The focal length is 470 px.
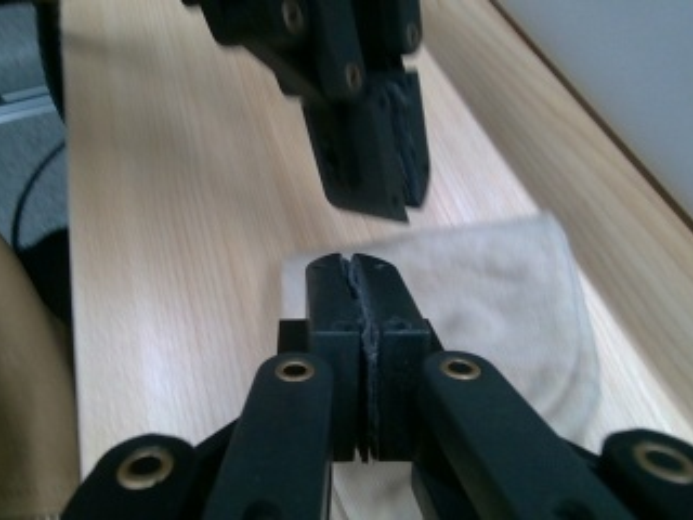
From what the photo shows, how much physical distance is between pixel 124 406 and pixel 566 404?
13.7 cm

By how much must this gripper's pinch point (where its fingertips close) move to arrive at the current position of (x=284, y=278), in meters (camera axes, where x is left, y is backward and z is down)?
(0.021, -0.053, -0.002)

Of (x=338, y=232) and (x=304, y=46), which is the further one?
(x=338, y=232)

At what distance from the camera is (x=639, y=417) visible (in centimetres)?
14.7

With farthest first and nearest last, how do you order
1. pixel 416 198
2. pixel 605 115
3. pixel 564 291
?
pixel 605 115 → pixel 564 291 → pixel 416 198

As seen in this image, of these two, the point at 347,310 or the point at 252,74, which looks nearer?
the point at 347,310

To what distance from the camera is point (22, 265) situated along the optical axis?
0.596 feet

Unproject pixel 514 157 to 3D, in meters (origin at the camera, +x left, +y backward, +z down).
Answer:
(-0.067, -0.195, -0.041)

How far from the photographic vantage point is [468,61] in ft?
0.733

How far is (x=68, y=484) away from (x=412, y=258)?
0.133 metres

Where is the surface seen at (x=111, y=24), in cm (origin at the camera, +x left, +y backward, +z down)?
(12.3, -23.5, -12.3)

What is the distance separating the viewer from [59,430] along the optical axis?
0.144 m

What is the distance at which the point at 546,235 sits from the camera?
178mm

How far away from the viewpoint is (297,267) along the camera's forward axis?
168 millimetres

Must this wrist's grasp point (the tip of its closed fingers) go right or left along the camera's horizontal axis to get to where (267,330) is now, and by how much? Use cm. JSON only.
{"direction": "left", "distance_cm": 2.6}

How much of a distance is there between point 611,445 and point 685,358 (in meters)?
0.125

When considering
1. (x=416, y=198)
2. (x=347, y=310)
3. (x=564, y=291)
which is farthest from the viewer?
(x=564, y=291)

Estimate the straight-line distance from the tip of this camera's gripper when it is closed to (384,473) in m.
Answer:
0.057

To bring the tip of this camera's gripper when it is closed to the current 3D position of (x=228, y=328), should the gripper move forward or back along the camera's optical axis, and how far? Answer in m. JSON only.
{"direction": "forward", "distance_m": 0.044}

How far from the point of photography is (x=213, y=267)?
0.168 meters

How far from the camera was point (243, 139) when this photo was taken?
0.647 feet

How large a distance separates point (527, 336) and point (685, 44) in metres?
0.104

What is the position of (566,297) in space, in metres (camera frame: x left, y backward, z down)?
(-0.074, -0.165, 0.013)

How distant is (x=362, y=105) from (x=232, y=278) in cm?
8.1

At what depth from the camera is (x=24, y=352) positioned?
157 mm

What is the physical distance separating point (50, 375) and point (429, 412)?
0.480 ft
